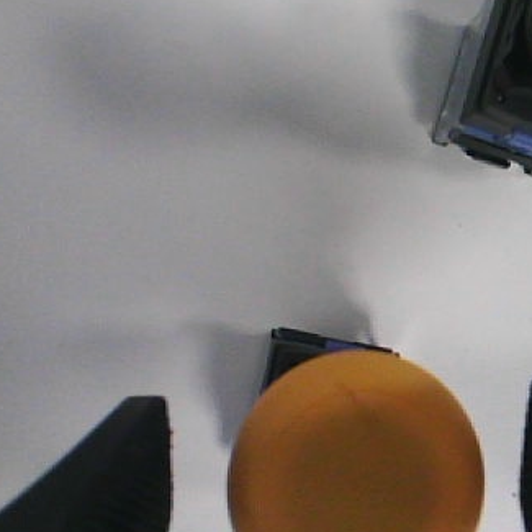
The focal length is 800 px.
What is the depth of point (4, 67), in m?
0.197
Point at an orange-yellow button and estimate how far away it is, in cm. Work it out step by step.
Location: (354, 480)
Edge pixels: (234, 442), (478, 523)
Apparent span = sqrt((478 - 234)^2 + (523 - 442)^2) = 257 px
True span ≈ 4.0 cm
Depth = focal length * true span / apparent span = 800 * 4.0 / 257 = 12.5 cm
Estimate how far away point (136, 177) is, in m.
0.199
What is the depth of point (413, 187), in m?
0.207
